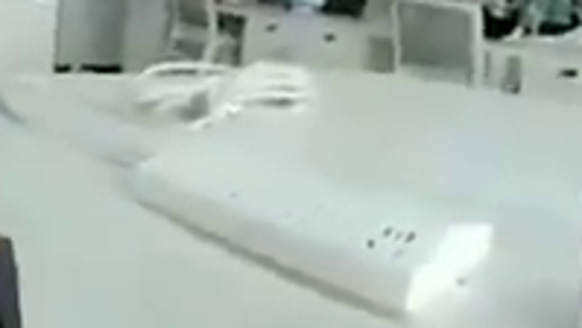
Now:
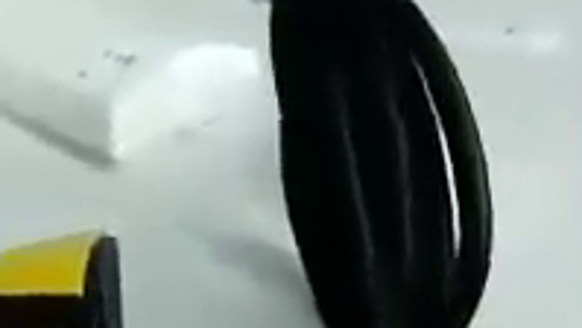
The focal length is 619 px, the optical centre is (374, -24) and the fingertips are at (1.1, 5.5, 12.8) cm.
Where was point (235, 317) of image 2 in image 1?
out of view
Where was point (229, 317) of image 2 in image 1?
out of view
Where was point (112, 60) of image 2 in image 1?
[394, 235]
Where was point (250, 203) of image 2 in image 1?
out of view
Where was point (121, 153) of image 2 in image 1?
[412, 307]
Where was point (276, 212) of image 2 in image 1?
out of view
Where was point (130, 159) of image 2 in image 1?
[418, 311]
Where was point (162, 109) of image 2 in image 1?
[438, 273]
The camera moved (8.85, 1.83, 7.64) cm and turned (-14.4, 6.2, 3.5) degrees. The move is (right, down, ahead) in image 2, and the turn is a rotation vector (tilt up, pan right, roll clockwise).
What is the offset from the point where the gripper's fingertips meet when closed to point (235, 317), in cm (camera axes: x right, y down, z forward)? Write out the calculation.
Match in image 1: out of view, so can't triangulate
Depth by eye ≈ 14.5 cm
Right of the camera ≈ -3.7 cm
Down from the camera ≈ 9.2 cm
Offset = (right, down, depth) - fingertips = (-3.7, 9.2, 14.5) - (1.1, 5.5, 12.8) = (-4.8, 3.7, 1.7) cm
Between the fingers? no
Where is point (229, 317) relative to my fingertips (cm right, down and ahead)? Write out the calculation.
Match in image 1: out of view, so can't triangulate
Depth by eye ≈ 14.5 cm
Right of the camera ≈ -3.9 cm
Down from the camera ≈ 9.2 cm
Offset = (right, down, depth) - fingertips = (-3.9, 9.2, 14.5) - (1.1, 5.5, 12.8) = (-5.0, 3.7, 1.7) cm
Between the fingers? no
